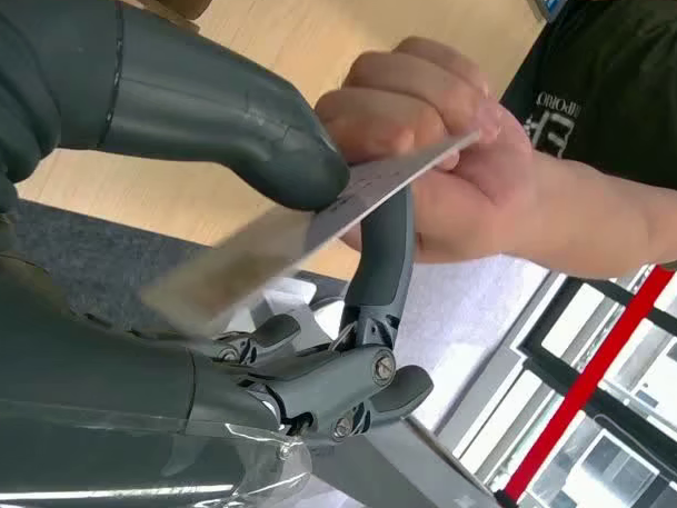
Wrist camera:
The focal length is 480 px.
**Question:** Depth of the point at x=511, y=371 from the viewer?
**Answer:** Its depth is about 3259 mm.

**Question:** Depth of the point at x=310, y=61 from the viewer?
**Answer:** Its depth is about 384 mm.

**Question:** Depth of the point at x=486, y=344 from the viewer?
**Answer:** Its depth is about 3128 mm.

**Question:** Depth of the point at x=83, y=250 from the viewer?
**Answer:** Its depth is about 1121 mm.

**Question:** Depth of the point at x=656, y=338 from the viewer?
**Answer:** Its depth is about 2864 mm.

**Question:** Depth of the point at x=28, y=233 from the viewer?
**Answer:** Its depth is about 1027 mm.

